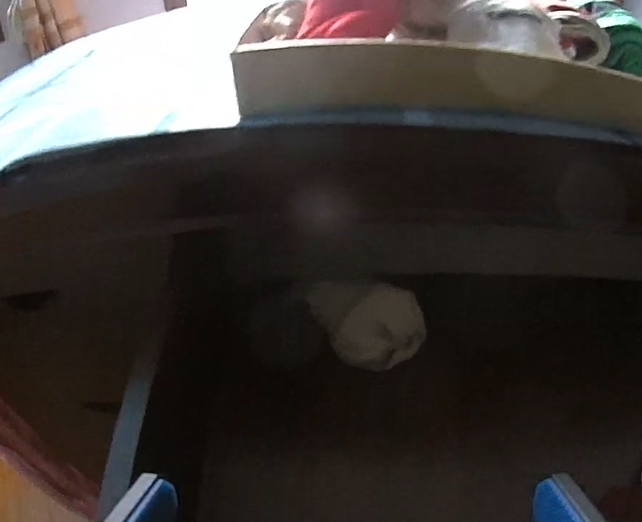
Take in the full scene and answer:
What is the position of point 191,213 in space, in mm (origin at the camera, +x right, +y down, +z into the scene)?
(-57, -22, 191)

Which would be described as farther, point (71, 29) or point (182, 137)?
point (71, 29)

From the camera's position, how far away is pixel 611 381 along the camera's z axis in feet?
0.991

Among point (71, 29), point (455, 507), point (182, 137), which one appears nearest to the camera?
point (182, 137)

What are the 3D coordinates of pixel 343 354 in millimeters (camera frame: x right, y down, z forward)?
(17, 71, 335)

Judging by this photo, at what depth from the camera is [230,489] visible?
0.263 meters

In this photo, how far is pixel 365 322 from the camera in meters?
0.331

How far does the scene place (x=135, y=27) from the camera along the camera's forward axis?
0.542 metres

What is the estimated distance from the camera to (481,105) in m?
0.172

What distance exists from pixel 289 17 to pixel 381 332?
0.743 feet

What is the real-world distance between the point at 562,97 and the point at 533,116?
0.016m

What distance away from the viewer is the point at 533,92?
0.166 m

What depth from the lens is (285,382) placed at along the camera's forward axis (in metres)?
0.326

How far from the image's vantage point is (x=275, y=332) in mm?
359

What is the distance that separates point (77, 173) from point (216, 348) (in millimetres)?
197

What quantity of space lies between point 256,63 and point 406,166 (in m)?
0.072

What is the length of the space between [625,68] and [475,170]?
0.210 m

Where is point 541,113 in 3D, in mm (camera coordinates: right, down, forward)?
(94, -69, 173)

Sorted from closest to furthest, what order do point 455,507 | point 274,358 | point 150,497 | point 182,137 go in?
point 150,497, point 182,137, point 455,507, point 274,358

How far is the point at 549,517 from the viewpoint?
0.089 m

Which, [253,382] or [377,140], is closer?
[377,140]

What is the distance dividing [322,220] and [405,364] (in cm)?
18.1
